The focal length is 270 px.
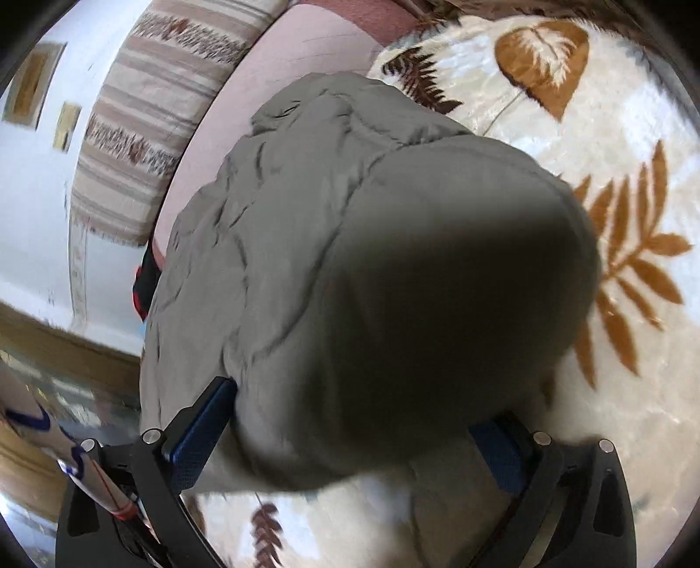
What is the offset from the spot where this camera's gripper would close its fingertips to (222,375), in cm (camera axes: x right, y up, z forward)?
(-5.7, 0.3, -1.9)

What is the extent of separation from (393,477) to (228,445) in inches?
3.37

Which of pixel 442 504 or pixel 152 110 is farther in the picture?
pixel 152 110

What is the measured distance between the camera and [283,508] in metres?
0.169

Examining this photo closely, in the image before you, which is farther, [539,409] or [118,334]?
[118,334]

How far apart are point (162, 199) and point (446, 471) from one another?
695 mm

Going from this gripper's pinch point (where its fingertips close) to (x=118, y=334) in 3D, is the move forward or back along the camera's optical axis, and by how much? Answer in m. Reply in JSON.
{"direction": "forward", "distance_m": 0.938}

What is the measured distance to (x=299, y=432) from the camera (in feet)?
0.258

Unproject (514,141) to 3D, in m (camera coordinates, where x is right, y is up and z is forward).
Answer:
(0.099, 0.094, 0.114)

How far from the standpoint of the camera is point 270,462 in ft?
0.293

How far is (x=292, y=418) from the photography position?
0.079 m

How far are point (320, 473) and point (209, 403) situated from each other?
0.164 ft

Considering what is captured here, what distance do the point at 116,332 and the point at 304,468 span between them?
1.576 m

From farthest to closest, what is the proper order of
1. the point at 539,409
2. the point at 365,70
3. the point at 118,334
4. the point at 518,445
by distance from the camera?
the point at 118,334 > the point at 365,70 > the point at 539,409 > the point at 518,445

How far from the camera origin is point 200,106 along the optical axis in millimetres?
370

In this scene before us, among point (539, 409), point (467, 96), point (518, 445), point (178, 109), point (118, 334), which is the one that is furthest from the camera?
point (118, 334)

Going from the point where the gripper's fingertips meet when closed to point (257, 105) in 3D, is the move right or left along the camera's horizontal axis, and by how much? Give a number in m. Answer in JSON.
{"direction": "left", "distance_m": 0.151}

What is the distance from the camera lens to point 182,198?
460 mm

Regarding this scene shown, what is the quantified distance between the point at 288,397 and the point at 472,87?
0.241 metres

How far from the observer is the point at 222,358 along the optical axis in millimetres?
115

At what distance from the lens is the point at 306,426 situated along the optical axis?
3.08 inches

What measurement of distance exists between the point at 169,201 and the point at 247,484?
1.984 ft

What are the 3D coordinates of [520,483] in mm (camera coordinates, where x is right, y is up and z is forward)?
(48, -50, 49)

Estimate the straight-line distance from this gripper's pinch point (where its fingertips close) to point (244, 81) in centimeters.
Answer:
50.6

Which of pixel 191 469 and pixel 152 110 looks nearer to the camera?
pixel 191 469

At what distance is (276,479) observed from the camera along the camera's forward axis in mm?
94

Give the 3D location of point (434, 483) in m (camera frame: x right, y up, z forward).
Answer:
(0.042, -0.088, 0.102)
